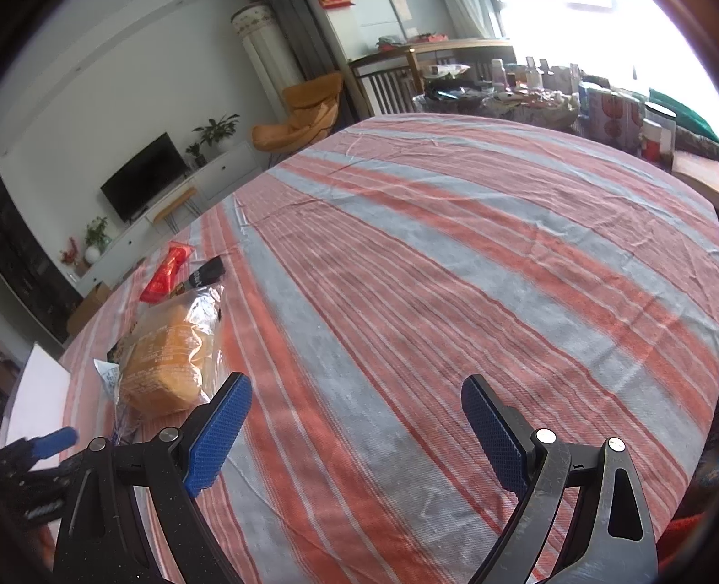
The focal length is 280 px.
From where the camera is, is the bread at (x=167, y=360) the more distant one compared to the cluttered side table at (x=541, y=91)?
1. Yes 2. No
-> 2. No
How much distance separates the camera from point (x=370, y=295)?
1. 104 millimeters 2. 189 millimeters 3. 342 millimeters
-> 2. 189 millimeters
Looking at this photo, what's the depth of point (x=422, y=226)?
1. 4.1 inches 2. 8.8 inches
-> 2. 8.8 inches
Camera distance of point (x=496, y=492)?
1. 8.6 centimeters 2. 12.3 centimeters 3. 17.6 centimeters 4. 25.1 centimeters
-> 1. 8.6 centimeters
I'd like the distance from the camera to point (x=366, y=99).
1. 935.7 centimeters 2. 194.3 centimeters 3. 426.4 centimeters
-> 2. 194.3 centimeters
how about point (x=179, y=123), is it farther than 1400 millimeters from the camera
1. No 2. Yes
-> 2. Yes
